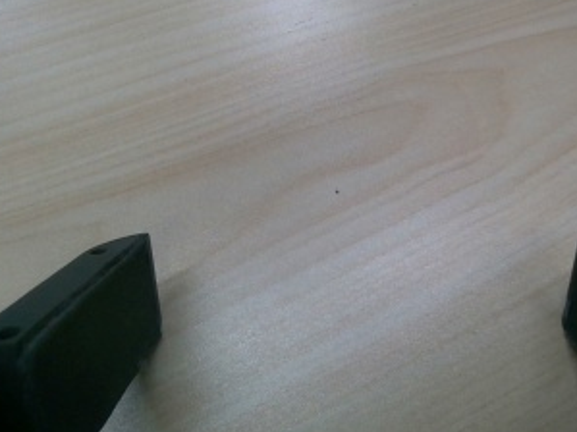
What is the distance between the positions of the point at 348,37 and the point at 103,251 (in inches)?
4.36

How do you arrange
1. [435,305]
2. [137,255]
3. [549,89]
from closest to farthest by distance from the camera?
[137,255]
[435,305]
[549,89]

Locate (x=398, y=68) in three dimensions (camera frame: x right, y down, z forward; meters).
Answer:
(0.038, -0.050, 0.141)

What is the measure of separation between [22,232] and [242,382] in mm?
73

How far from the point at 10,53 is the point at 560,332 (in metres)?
0.189

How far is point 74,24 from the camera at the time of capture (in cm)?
15.2

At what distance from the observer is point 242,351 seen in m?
0.104

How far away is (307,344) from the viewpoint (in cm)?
10.4

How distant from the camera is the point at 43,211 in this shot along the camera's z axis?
0.122 metres

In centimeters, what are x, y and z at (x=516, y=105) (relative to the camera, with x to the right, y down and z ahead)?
(7.6, -3.7, 13.4)

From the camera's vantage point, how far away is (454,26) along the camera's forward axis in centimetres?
14.9

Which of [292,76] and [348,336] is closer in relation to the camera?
[348,336]

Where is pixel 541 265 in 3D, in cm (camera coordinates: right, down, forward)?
(7.0, 1.4, 11.1)

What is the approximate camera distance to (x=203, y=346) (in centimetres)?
10.5

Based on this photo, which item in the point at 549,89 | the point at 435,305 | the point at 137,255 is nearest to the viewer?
the point at 137,255

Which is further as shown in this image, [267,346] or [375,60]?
[375,60]

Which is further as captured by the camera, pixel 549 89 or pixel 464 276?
pixel 549 89

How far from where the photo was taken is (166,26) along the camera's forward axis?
0.151 m

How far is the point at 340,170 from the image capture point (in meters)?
0.125

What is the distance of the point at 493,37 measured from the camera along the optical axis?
14.7cm

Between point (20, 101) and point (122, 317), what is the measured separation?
9.6 cm

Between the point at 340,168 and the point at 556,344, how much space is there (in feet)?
0.246
